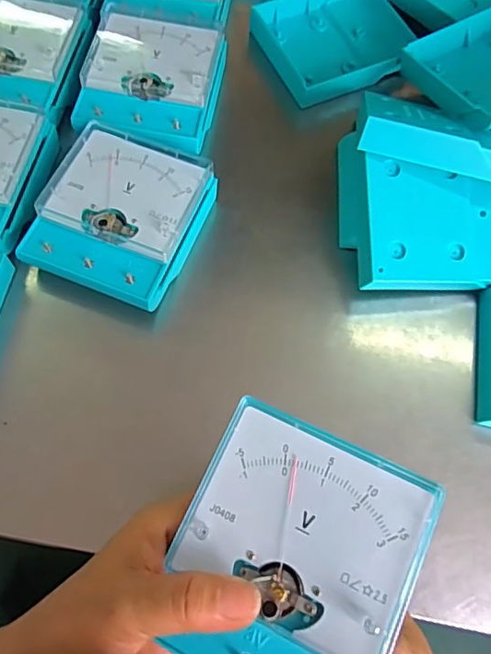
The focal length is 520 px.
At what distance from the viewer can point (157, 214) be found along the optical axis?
1.160 ft

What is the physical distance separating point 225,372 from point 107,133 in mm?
193

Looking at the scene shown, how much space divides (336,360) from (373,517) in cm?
14.1

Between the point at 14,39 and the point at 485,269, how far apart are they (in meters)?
0.40

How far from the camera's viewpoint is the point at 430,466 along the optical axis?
0.34 meters

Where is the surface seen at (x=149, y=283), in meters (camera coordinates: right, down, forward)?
(-0.063, -0.029, 0.339)

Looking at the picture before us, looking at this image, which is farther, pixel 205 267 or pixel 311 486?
pixel 205 267

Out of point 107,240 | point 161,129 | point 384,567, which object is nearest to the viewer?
point 384,567

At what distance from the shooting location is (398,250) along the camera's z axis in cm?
35.5

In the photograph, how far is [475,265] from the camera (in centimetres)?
36.4

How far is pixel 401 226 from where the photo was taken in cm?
35.9

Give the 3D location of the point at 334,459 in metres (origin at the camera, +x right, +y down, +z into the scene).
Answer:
(0.041, 0.061, 0.242)

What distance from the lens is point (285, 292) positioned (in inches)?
14.74

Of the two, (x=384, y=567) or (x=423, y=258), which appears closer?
(x=384, y=567)

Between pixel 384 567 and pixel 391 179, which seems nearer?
pixel 384 567

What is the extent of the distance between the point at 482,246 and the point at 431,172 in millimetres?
62

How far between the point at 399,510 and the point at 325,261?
19.9 centimetres

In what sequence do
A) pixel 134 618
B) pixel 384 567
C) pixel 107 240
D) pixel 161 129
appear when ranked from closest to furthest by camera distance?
pixel 134 618, pixel 384 567, pixel 107 240, pixel 161 129

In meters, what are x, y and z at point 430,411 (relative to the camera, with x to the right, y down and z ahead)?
(0.122, 0.056, 0.353)

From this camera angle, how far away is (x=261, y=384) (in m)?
0.36

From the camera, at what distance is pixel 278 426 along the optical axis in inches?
9.74

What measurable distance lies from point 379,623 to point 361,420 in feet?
0.47

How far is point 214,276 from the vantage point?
1.238ft
